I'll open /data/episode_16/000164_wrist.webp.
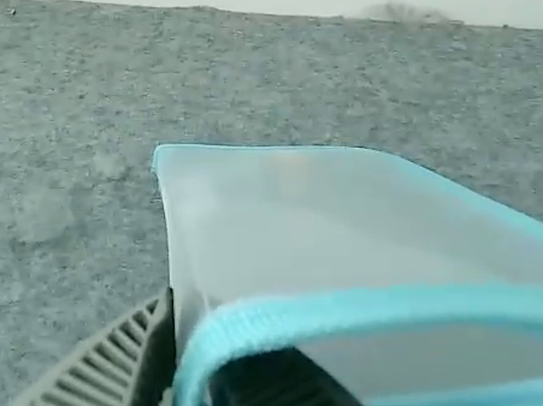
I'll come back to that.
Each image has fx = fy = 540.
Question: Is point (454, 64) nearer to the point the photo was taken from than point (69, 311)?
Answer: no

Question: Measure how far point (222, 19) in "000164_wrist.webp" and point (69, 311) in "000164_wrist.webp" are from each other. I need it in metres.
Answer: 0.277 metres

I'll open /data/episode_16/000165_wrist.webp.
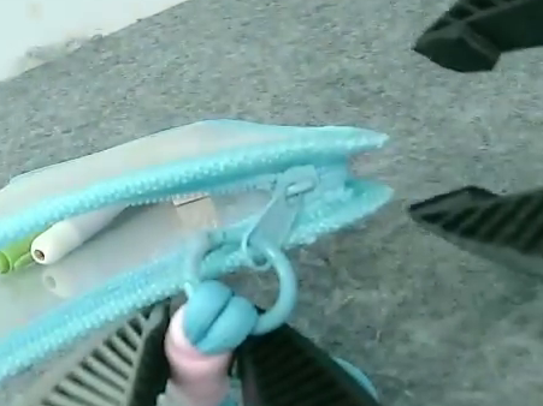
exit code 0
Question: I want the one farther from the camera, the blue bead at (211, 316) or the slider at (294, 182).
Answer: the slider

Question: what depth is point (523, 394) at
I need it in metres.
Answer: 0.193 metres

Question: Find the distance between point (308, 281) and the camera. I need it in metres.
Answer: 0.240 metres

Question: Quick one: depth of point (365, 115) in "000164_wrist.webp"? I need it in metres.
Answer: 0.348 metres

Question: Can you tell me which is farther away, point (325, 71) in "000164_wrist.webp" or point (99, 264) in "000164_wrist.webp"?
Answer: point (325, 71) in "000164_wrist.webp"

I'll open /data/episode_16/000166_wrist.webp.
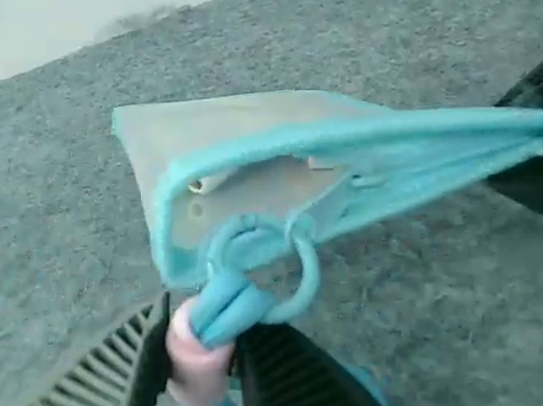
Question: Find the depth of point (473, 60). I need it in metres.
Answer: 0.324 metres

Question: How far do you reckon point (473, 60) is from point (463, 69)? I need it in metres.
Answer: 0.010 metres

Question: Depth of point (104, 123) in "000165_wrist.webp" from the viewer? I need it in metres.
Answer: 0.353 metres

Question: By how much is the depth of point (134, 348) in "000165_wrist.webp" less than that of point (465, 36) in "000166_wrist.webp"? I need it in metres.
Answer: 0.239 metres

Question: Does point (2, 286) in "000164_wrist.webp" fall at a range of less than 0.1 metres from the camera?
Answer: no

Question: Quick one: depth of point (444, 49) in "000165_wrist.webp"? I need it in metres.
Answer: 0.126 metres

